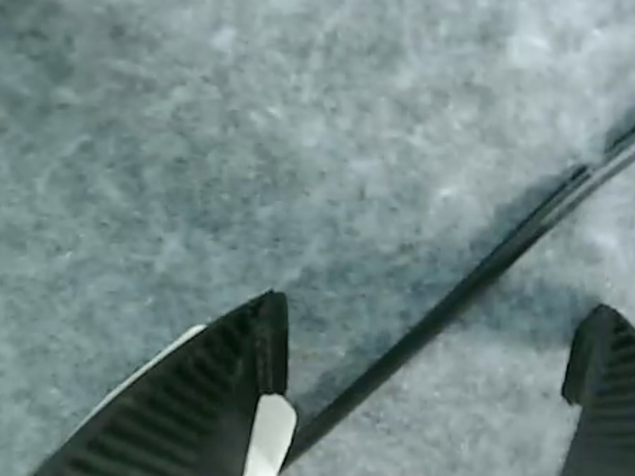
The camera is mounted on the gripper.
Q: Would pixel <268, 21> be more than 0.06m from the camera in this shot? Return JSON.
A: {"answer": true}
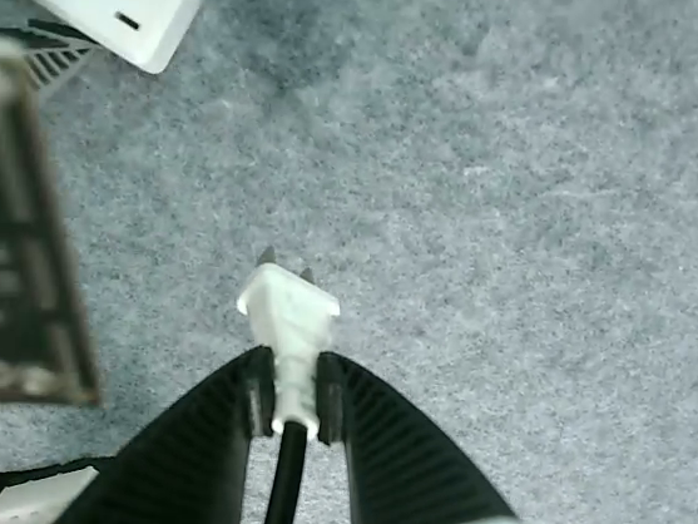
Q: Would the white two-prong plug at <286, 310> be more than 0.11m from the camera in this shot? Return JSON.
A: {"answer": true}
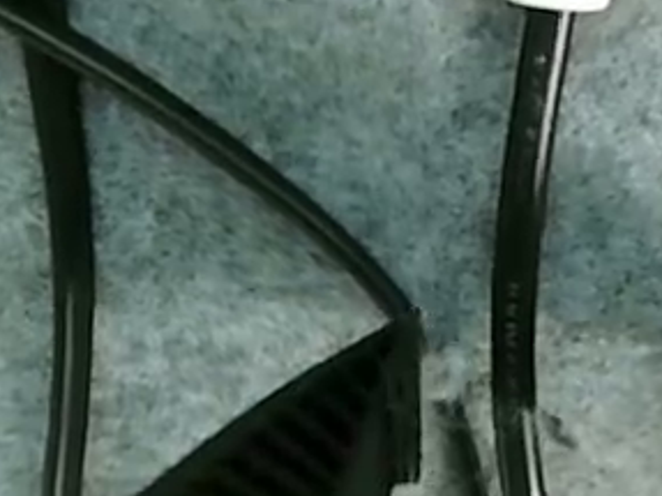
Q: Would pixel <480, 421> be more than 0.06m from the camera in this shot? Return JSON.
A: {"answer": true}
